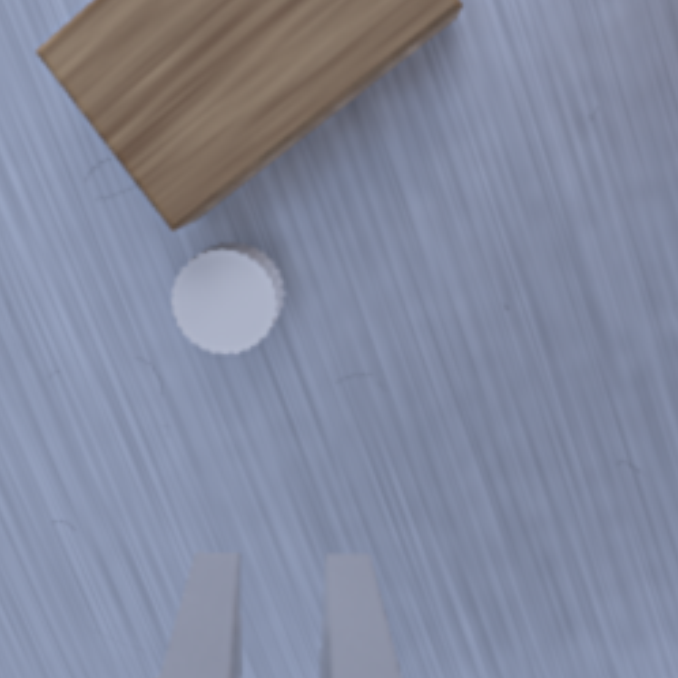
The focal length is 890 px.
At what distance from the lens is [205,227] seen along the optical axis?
206 mm

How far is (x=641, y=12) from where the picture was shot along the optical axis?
19.0 cm

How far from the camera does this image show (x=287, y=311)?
210mm

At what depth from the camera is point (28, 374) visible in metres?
0.218

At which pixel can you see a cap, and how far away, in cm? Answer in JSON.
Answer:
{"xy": [227, 298], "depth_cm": 19.7}

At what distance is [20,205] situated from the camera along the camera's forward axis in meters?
0.208

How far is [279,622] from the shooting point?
0.751 ft

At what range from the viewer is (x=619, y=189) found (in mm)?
199

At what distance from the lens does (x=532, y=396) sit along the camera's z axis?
0.211 meters

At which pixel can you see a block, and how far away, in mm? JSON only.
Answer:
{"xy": [251, 23], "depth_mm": 171}
